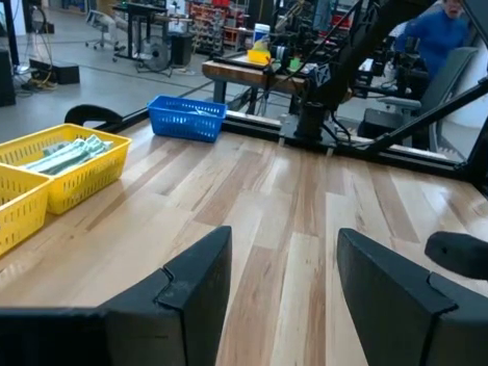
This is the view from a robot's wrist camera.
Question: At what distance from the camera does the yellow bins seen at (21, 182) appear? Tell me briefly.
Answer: The camera is 353 mm from the yellow bins seen at (21, 182).

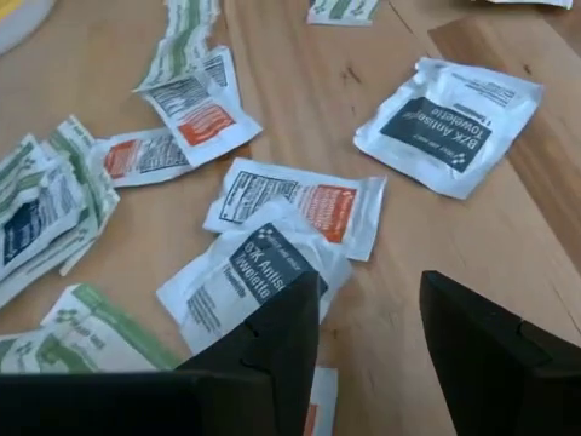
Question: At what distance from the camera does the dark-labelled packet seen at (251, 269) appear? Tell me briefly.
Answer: The camera is 132 mm from the dark-labelled packet seen at (251, 269).

